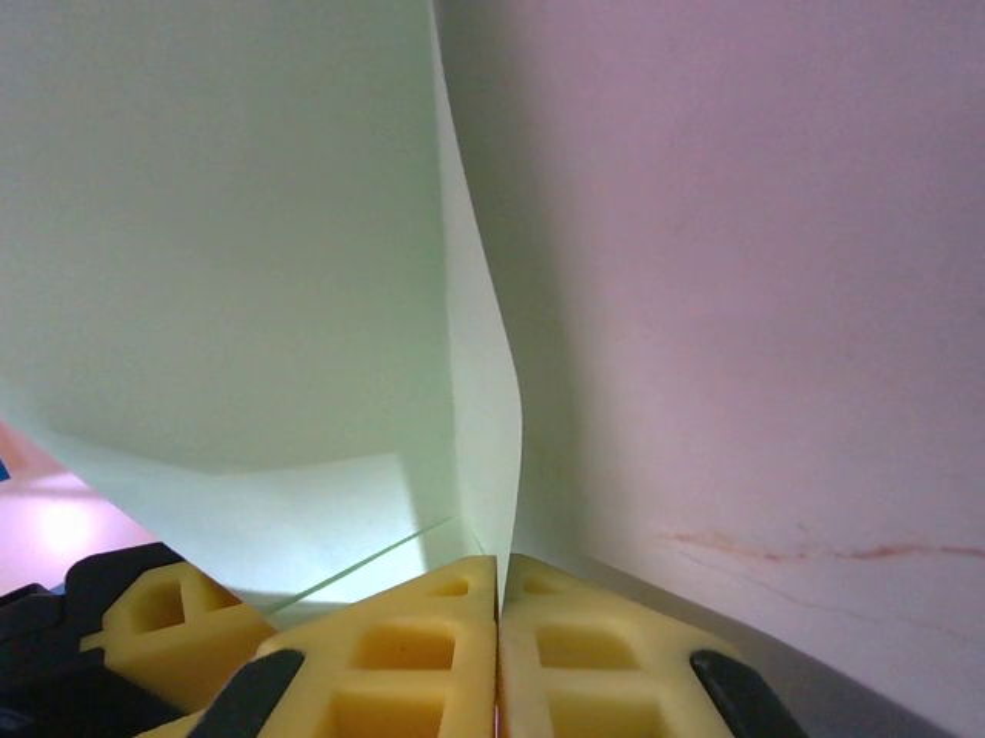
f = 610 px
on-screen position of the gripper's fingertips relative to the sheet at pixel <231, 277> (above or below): below
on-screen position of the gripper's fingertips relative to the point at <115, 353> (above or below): below
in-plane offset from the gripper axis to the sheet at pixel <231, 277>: 4.2 cm to the left; 4.3 cm up
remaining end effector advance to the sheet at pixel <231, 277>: 2.2 cm
